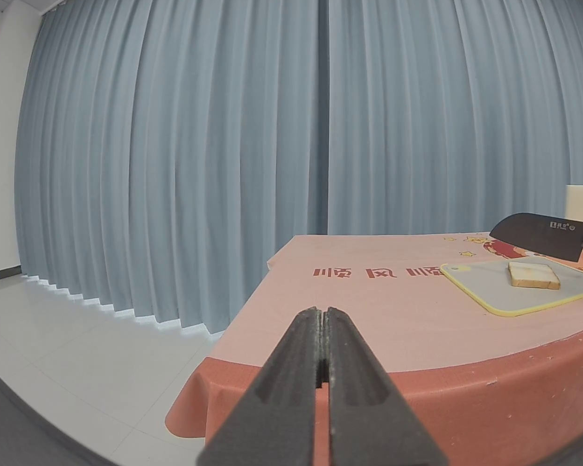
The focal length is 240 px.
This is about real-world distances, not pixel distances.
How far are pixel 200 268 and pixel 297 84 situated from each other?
1.11m

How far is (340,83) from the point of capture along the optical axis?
1.01 meters

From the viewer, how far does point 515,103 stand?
87.8 centimetres

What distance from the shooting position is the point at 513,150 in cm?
94.9

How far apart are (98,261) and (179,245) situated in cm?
75.0

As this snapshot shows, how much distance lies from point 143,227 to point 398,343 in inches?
59.62

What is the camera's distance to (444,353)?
0.656 ft

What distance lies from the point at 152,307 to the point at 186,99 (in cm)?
127.4

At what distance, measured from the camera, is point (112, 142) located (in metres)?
1.29

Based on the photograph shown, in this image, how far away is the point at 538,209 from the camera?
1.00 meters

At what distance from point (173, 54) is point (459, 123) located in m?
1.69

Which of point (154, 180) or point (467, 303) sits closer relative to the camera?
point (467, 303)

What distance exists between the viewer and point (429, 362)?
0.20m

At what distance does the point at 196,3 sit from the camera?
3.412 ft

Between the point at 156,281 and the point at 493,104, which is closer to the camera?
the point at 493,104

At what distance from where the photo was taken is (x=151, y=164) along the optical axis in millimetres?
1278

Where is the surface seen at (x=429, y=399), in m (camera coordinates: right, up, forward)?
(0.100, -0.133, 0.153)

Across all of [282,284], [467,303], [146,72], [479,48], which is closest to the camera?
[467,303]

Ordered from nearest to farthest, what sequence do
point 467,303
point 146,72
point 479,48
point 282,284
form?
point 467,303, point 282,284, point 479,48, point 146,72

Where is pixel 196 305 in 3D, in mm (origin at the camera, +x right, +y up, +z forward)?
(-556, -438, 1397)

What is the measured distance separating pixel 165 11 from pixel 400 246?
6.357 ft

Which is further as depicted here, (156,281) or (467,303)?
(156,281)

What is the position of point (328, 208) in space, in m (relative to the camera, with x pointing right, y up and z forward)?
(0.175, 0.112, 1.127)
